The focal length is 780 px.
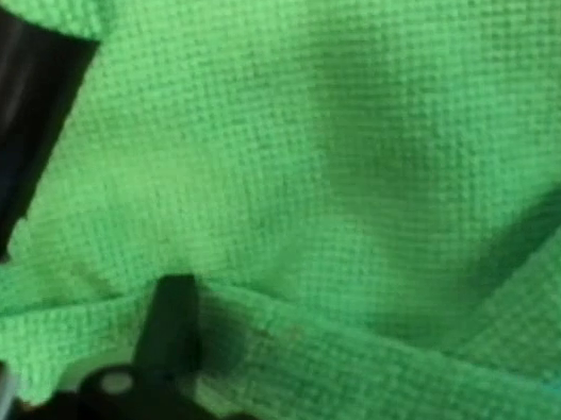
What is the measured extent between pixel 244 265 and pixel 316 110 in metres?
0.033

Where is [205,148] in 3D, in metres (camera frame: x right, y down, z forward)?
(-0.014, -0.011, 0.143)

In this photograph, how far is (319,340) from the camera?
5.52 inches

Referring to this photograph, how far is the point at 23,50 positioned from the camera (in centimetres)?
13.3

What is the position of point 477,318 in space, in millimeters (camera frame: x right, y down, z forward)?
(36, 20, 143)

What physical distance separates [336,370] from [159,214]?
4.4 centimetres

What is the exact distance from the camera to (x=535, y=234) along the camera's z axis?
0.468 feet

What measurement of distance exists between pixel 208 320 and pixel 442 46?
0.066 metres

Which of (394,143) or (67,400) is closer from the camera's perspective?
(67,400)

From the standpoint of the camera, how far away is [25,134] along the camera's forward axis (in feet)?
0.456

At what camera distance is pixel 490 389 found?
5.09 inches

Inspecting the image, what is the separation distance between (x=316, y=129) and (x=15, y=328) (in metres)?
0.069

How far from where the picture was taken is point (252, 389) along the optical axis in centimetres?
14.4

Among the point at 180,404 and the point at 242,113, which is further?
the point at 242,113

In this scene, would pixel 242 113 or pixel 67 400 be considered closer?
pixel 67 400

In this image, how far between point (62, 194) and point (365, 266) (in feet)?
0.193

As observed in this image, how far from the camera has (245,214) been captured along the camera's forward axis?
0.146m

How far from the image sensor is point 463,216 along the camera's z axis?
14.2cm

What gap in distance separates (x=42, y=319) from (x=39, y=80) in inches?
1.81

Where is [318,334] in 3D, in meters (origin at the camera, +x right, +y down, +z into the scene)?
(0.007, 0.022, 0.141)

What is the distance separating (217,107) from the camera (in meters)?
0.140
